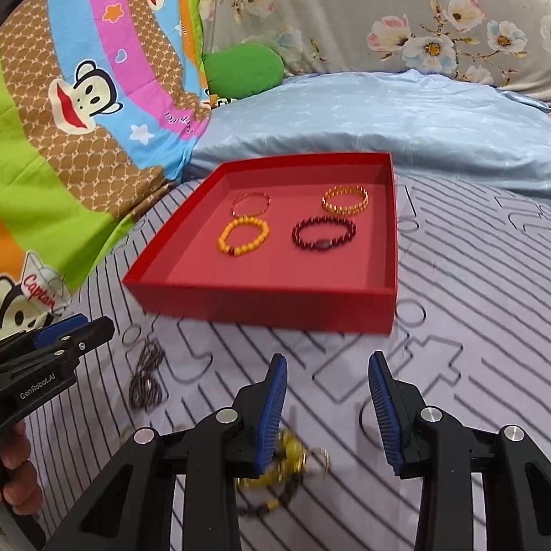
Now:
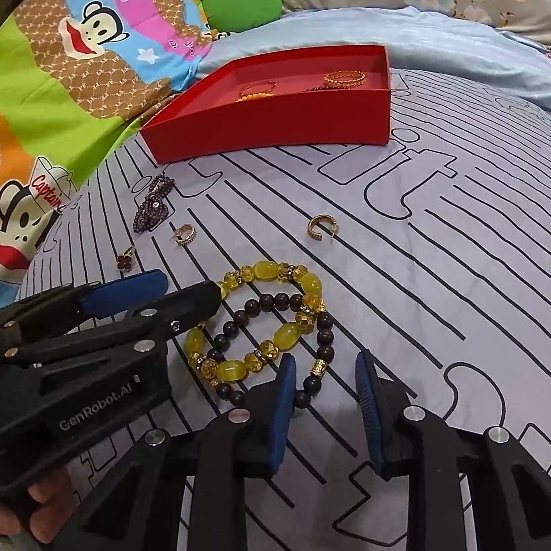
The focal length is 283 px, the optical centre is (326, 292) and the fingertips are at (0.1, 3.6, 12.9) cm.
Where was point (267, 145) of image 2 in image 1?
[260, 324]
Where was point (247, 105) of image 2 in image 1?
[237, 292]
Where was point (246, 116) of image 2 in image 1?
[237, 299]
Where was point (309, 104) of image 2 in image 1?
[305, 298]
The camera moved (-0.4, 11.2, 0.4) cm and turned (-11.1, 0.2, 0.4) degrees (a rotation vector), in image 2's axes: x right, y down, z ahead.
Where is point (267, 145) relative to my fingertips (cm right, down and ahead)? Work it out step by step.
Same point in image 1: (260, 324)
Lens distortion: too large to triangulate
Estimated depth ≈ 21.9 cm
Right of the camera ≈ -5.1 cm
Down from the camera ≈ -12.8 cm
From the fingertips = (right, down, depth) − fingertips = (-5.1, -12.8, 21.9) − (0.1, 3.6, 12.9) = (-5.2, -16.4, 9.0) cm
Between the fingers? no
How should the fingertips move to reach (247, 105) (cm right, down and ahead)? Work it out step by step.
Same point in image 1: (237, 292)
Lens distortion: too large to triangulate
Estimated depth ≈ 18.2 cm
Right of the camera ≈ -6.3 cm
Down from the camera ≈ -14.8 cm
From the fingertips = (right, down, depth) − fingertips = (-6.3, -14.8, 18.2) − (0.1, 3.6, 12.9) = (-6.4, -18.4, 5.3) cm
Between the fingers? no
